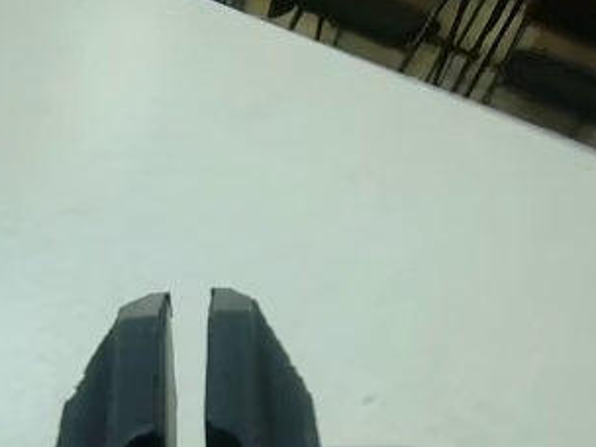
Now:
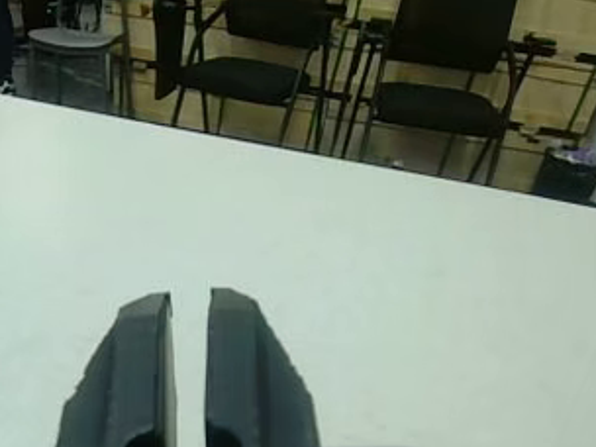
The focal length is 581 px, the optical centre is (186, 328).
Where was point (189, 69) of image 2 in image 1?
out of view
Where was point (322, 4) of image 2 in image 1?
out of view
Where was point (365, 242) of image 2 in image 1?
[471, 189]
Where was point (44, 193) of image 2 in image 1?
[132, 63]
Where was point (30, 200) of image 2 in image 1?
[116, 67]
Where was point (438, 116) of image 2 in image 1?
[568, 98]
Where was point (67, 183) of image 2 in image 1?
[159, 59]
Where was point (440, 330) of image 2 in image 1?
[535, 298]
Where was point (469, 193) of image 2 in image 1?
out of view
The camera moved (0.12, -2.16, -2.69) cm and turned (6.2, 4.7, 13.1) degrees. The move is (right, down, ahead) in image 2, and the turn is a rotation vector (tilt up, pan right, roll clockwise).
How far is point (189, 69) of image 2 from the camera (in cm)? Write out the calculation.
Same point in image 1: out of view, so can't triangulate
Depth by eye ~ 213.1 cm
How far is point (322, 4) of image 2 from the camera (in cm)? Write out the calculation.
Same point in image 1: out of view, so can't triangulate
Depth by eye ~ 222.7 cm
